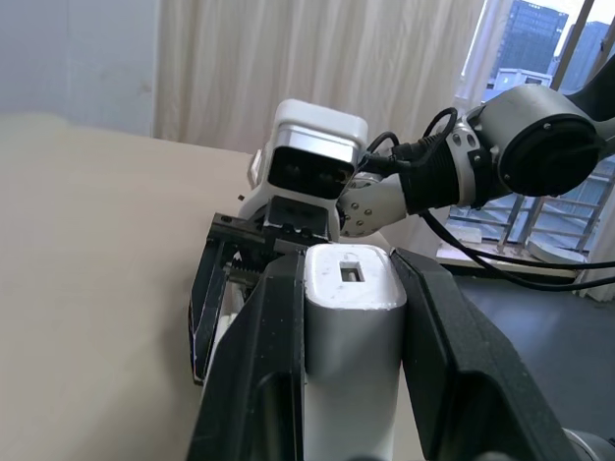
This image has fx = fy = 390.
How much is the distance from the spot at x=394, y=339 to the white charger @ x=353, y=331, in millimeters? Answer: About 10 millimeters.
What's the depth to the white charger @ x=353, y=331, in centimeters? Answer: I'd estimate 8.0 centimeters.
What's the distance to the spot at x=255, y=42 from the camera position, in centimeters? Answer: Roughly 116.1 centimeters.
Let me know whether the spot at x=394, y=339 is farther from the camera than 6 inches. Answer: no
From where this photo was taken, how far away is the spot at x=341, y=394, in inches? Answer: It's 3.4 inches away.
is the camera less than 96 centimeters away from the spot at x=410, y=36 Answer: no
